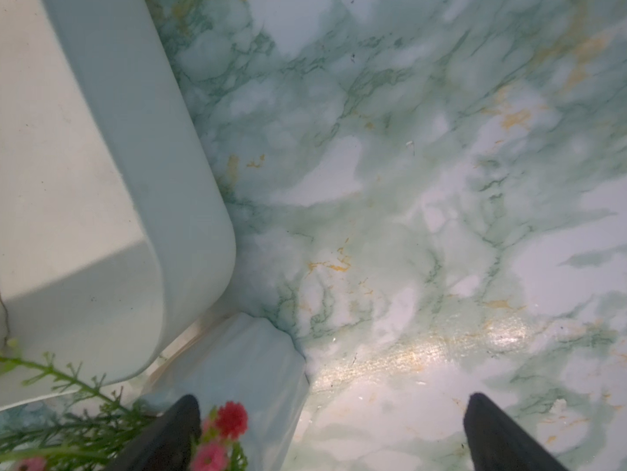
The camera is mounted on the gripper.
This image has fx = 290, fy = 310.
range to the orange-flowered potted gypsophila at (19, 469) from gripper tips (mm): 95
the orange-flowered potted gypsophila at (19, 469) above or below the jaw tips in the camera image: below
